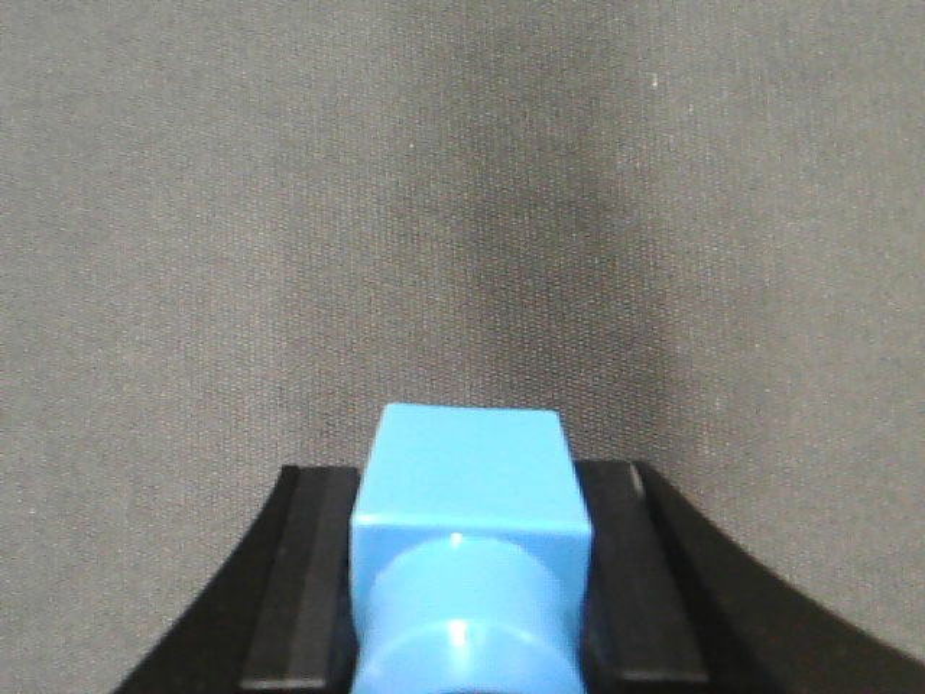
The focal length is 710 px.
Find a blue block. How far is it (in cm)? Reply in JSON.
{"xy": [470, 527], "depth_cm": 8.2}
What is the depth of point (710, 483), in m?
0.246
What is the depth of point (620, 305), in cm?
25.3
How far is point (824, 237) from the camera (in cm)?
24.9
